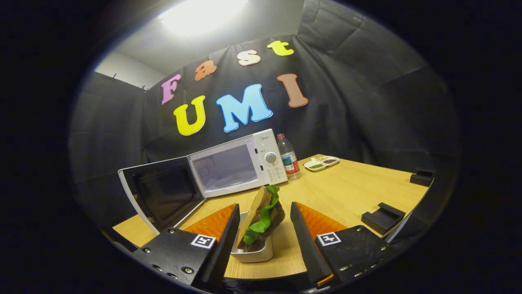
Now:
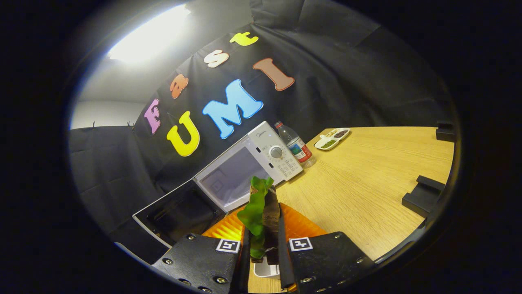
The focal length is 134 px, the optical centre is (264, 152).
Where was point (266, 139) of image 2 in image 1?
[266, 144]
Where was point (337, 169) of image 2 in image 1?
[316, 186]
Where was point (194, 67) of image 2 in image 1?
[225, 59]
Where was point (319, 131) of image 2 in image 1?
[312, 154]
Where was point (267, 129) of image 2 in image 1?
[271, 136]
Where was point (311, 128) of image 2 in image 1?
[305, 150]
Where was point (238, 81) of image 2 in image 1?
[259, 85]
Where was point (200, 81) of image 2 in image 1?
[226, 73]
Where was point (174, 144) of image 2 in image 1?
[178, 121]
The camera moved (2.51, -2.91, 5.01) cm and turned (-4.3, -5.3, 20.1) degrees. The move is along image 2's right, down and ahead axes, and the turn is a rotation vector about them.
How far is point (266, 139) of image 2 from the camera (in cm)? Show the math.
Match in image 1: (266, 144)
Lens distortion: small
Corrected for the turn = (266, 144) rotated by (4.3, 5.3, -20.1) degrees = (274, 132)
Parallax in x = 274 − 266 = 8 px, too small to triangulate
Depth ≈ 43.3 cm
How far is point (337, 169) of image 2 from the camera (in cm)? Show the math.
Match in image 1: (316, 186)
Lens distortion: too large to triangulate
Depth ≈ 34.6 cm
